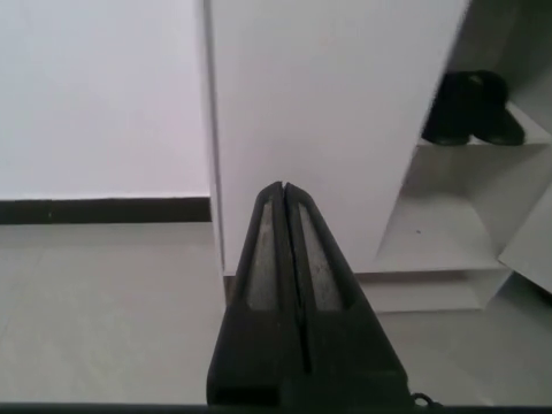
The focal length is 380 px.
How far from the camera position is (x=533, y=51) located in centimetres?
54.6

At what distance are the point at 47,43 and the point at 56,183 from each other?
0.838ft

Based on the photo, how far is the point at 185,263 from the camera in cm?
69.5

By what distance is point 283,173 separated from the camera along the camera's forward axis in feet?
1.402

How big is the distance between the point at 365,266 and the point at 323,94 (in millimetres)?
293

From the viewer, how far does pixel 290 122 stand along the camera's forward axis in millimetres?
385

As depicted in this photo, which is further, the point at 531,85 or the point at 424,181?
the point at 424,181

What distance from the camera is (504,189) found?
0.605 meters

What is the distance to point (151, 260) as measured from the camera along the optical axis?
694 mm

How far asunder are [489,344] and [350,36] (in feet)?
1.880

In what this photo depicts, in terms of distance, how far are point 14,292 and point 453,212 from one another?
78.6 cm

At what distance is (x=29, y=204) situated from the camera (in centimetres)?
68.8

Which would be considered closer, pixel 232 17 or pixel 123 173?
pixel 232 17

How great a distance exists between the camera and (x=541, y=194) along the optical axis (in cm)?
52.5

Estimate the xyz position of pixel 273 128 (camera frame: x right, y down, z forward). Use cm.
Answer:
(-0.3, -8.1, 38.6)

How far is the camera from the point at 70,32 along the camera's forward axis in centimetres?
52.8

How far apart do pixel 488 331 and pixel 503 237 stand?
0.178 meters

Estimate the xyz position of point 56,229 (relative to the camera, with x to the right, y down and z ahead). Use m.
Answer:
(-0.438, 0.045, 0.722)

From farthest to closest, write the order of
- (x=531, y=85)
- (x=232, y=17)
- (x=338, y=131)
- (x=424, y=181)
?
(x=424, y=181), (x=531, y=85), (x=338, y=131), (x=232, y=17)

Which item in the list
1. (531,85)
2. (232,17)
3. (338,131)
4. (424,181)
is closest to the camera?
(232,17)

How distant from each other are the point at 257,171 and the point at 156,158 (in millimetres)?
315

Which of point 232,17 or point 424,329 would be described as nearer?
point 232,17

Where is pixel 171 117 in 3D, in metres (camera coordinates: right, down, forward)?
(-0.174, -0.149, 0.620)
